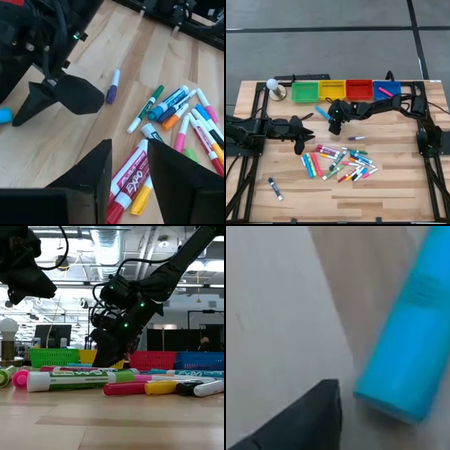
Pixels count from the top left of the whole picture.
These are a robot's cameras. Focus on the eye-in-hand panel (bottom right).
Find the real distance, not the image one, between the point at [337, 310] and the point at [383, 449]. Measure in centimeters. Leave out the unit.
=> 3.4
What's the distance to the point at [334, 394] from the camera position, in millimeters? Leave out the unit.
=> 97
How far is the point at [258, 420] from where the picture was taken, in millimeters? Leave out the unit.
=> 100
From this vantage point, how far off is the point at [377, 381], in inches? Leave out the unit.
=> 3.5
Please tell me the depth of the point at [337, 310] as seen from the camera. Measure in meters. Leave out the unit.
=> 0.105
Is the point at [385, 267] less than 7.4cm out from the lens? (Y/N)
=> N
